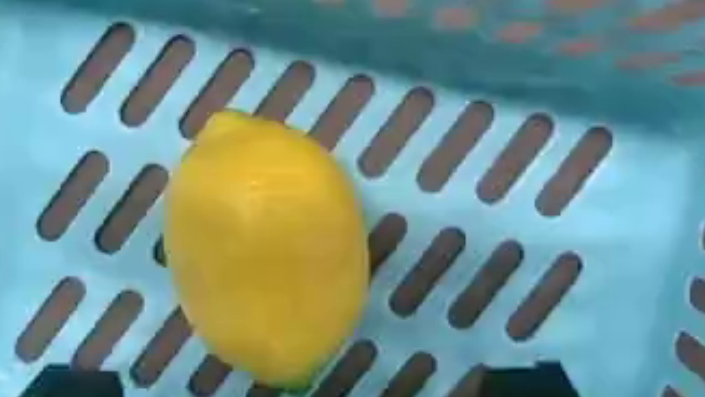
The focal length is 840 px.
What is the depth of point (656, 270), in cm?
30.2
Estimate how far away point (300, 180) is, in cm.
25.2
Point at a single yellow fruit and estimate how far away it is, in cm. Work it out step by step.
Location: (270, 244)
Endpoints: (169, 181), (363, 315)
Span in pixels = √((363 - 169)² + (315 - 181)²) = 236 px
Actual span ≈ 7.4 cm
Depth = focal length · actual span / span in pixels = 840 · 7.4 / 236 = 26.3 cm
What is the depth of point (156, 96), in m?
0.301
